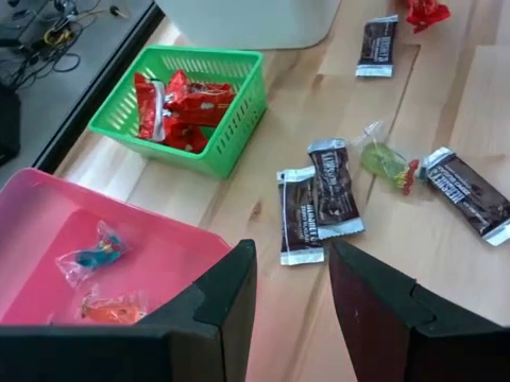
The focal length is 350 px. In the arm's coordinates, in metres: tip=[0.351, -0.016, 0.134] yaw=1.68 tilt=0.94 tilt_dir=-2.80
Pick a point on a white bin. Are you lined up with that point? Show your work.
White bin: pixel (241, 24)
Spot straight below the gripper: (342, 331)
Error right in the image: about -0.063 m
Error up in the image: about 0.297 m
Image right, in the arm's axes = (cos(yaw), sin(yaw)) = (cos(1.68), sin(1.68)) = (-0.109, 0.994)
Image up, in the arm's axes = (-sin(yaw), cos(yaw)) = (-0.994, -0.109)
Move = error right * image right + error up * image up = -0.063 * (-0.109, 0.994) + 0.297 * (-0.994, -0.109) = (-0.288, -0.095) m
New position = tip + move = (0.351, -0.016) + (-0.288, -0.095) = (0.063, -0.111) m
Length of the move = sqrt((-0.288)^2 + (-0.095)^2) = 0.303 m
Lined up (within 0.02 m)? 0.303 >= 0.02, so no
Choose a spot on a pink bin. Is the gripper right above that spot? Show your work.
Pink bin: pixel (0, 285)
Spot straight below the gripper: (342, 331)
Error right in the image: about -0.315 m
Error up in the image: about 0.055 m
Image right, in the arm's axes = (cos(yaw), sin(yaw)) = (cos(1.68), sin(1.68)) = (-0.109, 0.994)
Image up, in the arm's axes = (-sin(yaw), cos(yaw)) = (-0.994, -0.109)
Move = error right * image right + error up * image up = -0.315 * (-0.109, 0.994) + 0.055 * (-0.994, -0.109) = (-0.020, -0.319) m
New position = tip + move = (0.351, -0.016) + (-0.020, -0.319) = (0.331, -0.335) m
Length of the move = sqrt((-0.020)^2 + (-0.319)^2) = 0.320 m
Lined up (within 0.02 m)? 0.320 >= 0.02, so no
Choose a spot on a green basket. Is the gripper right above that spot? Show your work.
Green basket: pixel (210, 65)
Spot straight below the gripper: (342, 331)
Error right in the image: about -0.091 m
Error up in the image: about 0.239 m
Image right, in the arm's axes = (cos(yaw), sin(yaw)) = (cos(1.68), sin(1.68)) = (-0.109, 0.994)
Image up, in the arm's axes = (-sin(yaw), cos(yaw)) = (-0.994, -0.109)
Move = error right * image right + error up * image up = -0.091 * (-0.109, 0.994) + 0.239 * (-0.994, -0.109) = (-0.228, -0.117) m
New position = tip + move = (0.351, -0.016) + (-0.228, -0.117) = (0.123, -0.133) m
Length of the move = sqrt((-0.228)^2 + (-0.117)^2) = 0.256 m
Lined up (within 0.02 m)? 0.256 >= 0.02, so no
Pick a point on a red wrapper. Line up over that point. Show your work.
Red wrapper: pixel (197, 101)
Spot straight below the gripper: (342, 331)
Error right in the image: about -0.096 m
Error up in the image: about 0.183 m
Image right, in the arm's axes = (cos(yaw), sin(yaw)) = (cos(1.68), sin(1.68)) = (-0.109, 0.994)
Image up, in the arm's axes = (-sin(yaw), cos(yaw)) = (-0.994, -0.109)
Move = error right * image right + error up * image up = -0.096 * (-0.109, 0.994) + 0.183 * (-0.994, -0.109) = (-0.171, -0.115) m
New position = tip + move = (0.351, -0.016) + (-0.171, -0.115) = (0.180, -0.131) m
Length of the move = sqrt((-0.171)^2 + (-0.115)^2) = 0.206 m
Lined up to begin with (within 0.02 m)? 0.206 >= 0.02, so no
